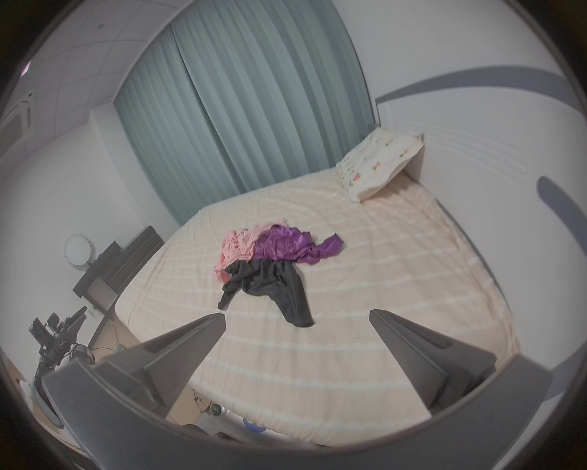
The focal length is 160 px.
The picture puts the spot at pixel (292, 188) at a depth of 1146 mm.
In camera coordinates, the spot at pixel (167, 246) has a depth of 1199 mm.
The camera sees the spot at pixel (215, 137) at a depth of 1539 mm.
